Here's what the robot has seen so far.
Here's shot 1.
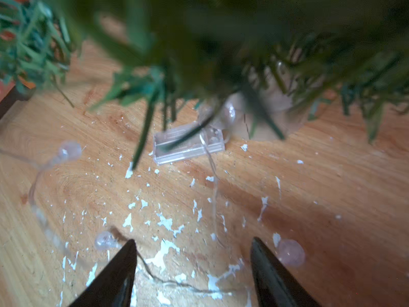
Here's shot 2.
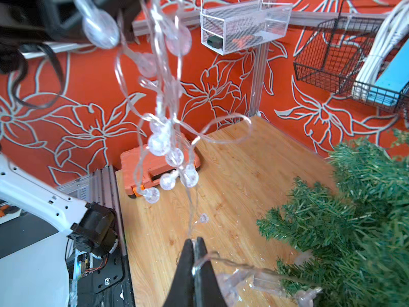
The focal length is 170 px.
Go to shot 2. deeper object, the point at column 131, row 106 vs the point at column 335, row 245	the point at column 131, row 106
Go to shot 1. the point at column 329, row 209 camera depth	0.14 m
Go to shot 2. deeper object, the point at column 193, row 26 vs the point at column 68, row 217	the point at column 193, row 26
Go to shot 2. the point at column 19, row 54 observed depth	0.16 m
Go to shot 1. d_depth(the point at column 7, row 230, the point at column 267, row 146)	0.05 m
